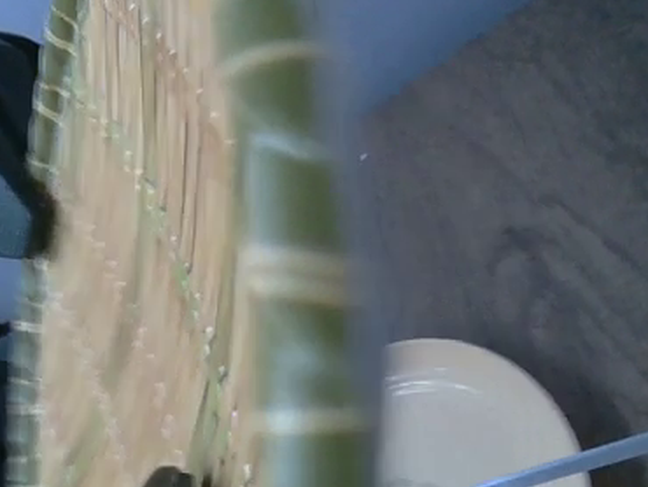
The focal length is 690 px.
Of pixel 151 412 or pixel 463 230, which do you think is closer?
pixel 151 412

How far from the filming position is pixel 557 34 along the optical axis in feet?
1.736

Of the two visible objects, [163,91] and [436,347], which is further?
[436,347]

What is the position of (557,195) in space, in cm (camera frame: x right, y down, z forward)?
(14.3, -3.0, 44.7)

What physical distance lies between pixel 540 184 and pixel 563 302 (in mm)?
90

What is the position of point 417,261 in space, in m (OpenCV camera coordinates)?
(0.063, 0.013, 0.483)

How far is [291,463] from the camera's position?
0.183 feet

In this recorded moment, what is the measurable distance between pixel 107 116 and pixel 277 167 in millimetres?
94

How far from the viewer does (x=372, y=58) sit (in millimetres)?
669

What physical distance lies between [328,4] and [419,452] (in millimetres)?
409

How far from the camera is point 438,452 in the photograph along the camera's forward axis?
0.387m

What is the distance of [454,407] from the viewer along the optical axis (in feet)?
1.292

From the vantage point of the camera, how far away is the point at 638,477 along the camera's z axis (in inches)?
13.02

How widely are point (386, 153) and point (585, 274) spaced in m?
0.212

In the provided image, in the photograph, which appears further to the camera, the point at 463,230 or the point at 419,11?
the point at 419,11

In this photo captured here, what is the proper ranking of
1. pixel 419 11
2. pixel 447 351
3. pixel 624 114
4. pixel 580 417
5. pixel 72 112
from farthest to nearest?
pixel 419 11, pixel 624 114, pixel 447 351, pixel 580 417, pixel 72 112

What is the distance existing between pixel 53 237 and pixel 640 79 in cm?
40.5

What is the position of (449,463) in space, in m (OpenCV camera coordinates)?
(0.067, 0.119, 0.379)

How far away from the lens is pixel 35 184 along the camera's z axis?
6.87 inches

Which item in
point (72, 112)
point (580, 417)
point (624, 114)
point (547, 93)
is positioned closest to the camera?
point (72, 112)

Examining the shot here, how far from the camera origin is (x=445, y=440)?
0.388 meters

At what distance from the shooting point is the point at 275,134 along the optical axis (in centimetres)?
6.4

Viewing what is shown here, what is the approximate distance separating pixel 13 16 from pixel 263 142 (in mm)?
605
